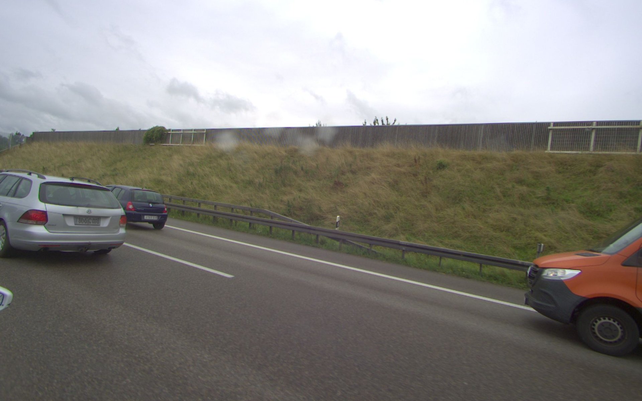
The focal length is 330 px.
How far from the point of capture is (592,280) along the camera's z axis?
5.17 meters

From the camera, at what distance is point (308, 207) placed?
1912 centimetres

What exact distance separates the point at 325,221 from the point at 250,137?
59.8ft

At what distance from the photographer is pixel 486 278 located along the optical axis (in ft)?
35.3

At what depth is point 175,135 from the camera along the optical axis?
39.6 m

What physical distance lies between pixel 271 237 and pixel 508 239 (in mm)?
10385

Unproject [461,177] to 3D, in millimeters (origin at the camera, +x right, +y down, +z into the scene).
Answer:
(8014, -1775, 19008)

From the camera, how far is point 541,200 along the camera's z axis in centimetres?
1609

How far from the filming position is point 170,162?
31693mm

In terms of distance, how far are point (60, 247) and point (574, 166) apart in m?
22.2

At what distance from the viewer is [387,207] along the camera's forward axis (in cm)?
1812

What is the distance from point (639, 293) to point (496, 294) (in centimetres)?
368

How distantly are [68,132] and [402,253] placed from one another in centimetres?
6316

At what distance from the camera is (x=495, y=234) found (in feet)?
48.0

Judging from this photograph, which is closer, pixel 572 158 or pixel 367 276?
pixel 367 276

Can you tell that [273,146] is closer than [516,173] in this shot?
No

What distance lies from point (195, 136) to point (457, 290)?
36.0m

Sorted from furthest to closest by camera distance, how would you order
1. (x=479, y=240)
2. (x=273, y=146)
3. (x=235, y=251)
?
(x=273, y=146)
(x=479, y=240)
(x=235, y=251)

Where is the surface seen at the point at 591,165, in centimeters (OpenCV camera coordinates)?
(1441, -228, 1769)

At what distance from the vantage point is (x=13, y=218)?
5.32 meters

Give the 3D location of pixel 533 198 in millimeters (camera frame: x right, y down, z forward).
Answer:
(10404, -521, 16264)

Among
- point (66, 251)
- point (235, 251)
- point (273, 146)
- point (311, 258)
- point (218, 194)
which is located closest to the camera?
point (66, 251)

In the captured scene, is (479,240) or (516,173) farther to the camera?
(516,173)
